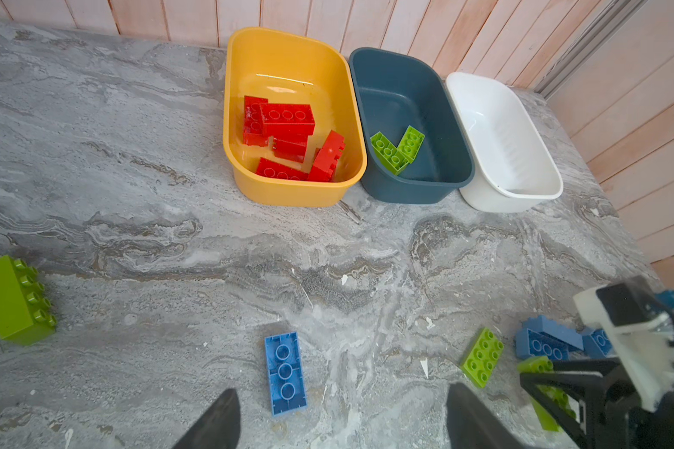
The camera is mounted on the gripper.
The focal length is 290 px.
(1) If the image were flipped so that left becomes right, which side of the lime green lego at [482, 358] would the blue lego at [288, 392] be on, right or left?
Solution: right
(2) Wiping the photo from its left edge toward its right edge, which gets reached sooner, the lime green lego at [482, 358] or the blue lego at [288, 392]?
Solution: the blue lego
